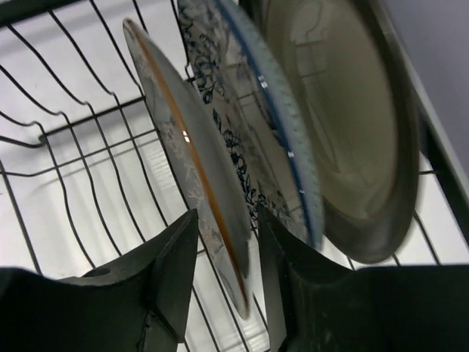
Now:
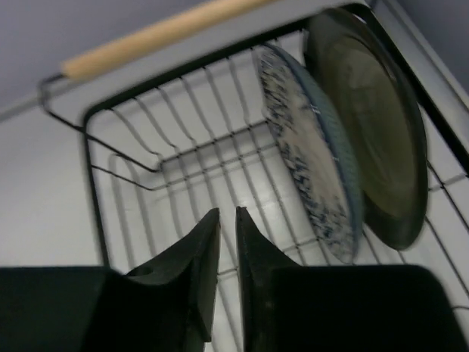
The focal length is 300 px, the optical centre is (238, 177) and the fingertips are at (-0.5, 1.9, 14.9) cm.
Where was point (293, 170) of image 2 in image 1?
[225, 147]
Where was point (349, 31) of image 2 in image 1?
out of view
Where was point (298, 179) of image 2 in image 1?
[230, 158]
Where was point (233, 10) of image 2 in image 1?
out of view
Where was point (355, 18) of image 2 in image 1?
out of view
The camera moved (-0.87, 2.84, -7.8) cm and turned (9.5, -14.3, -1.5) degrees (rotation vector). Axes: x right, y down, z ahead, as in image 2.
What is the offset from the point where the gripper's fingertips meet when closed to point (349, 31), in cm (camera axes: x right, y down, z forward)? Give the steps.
Match in image 1: out of view, so can't triangulate
Estimated depth ≈ 20.9 cm
Right of the camera ≈ 7.9 cm
Down from the camera ≈ -10.3 cm
From the fingertips = (right, down, depth) − fingertips = (7.9, -10.3, 20.9) − (-0.5, 1.9, 14.9) = (8.4, -12.2, 6.0) cm
Is that point where the fingertips would close? no
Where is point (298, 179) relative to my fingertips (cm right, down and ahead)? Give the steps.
Match in image 1: (230, 158)
Lens distortion: small
With the camera's turn undone = (230, 158) rotated by (-9.5, 14.3, 1.5) degrees = (306, 209)
Disparity in y = 209 − 179 = 30 px
Pixels from centre = 209 − 177 = 32 px
Depth = (focal length × move down − pixels from centre × move ahead) ÷ disparity = (300 × 2.84 − 32 × (-7.8)) ÷ 30 = (852 − (-249.6)) ÷ 30 = 1101.6 ÷ 30 = 36.7 cm
Right of the camera = (x − centre x) × depth ÷ focal length = (298 − 238) × 36.7 ÷ 300 = 7.3 cm
Down from the camera = (y − centre y) × depth ÷ focal length = (179 − 177) × 36.7 ÷ 300 = 0.2 cm
From the fingertips = (right, down, depth) − fingertips = (7.3, 0.2, 36.7) − (-0.5, 1.9, 14.9) = (7.8, -1.7, 21.8) cm
Is that point where the fingertips would close? no
